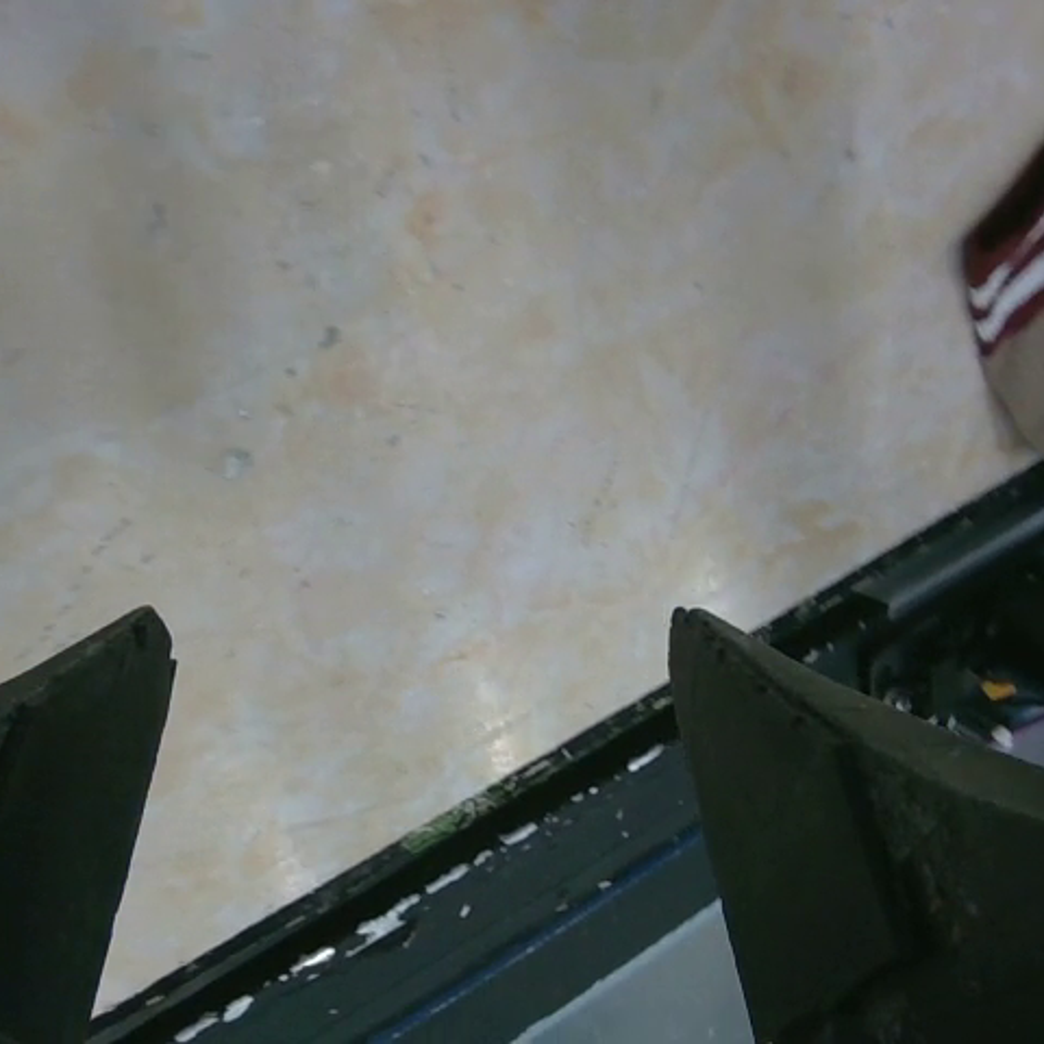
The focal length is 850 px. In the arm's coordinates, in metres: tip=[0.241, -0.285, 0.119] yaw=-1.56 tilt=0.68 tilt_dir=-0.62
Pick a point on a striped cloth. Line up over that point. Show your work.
Striped cloth: pixel (1036, 249)
Spot straight below the gripper: (262, 478)
Gap right in the picture ≈ 0.319 m
Gap up in the picture ≈ 0.057 m
Picture right, in the arm's axes = (cos(yaw), sin(yaw)) = (cos(-1.56), sin(-1.56)) = (0.011, -1.000)
Picture up, in the arm's axes = (-sin(yaw), cos(yaw)) = (1.000, 0.011)
Move = gap right · picture right + gap up · picture up = 0.319 · (0.011, -1.000) + 0.057 · (1.000, 0.011) = (0.061, -0.318) m
New position = tip + move = (0.241, -0.285) + (0.061, -0.318) = (0.302, -0.603) m
Distance to move = √(0.061² + (-0.318)²) = 0.324 m
Lined up already (within 0.02 m)? 0.324 ≥ 0.02, so no
